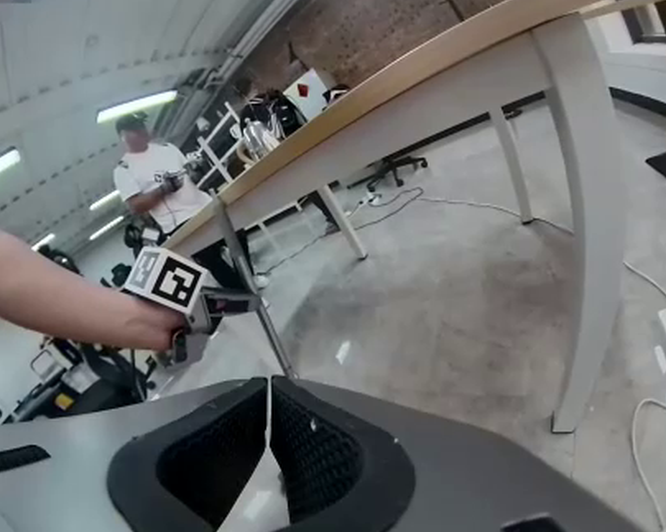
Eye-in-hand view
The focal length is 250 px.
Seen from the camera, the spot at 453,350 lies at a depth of 2.4 ft.
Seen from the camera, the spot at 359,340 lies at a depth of 3.2 ft.
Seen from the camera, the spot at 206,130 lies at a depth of 10.7 ft.
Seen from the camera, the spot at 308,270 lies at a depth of 5.8 ft.
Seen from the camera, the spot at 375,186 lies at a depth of 8.3 ft.
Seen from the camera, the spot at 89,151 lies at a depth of 7.5 ft.
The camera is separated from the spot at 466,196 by 4.8 ft.
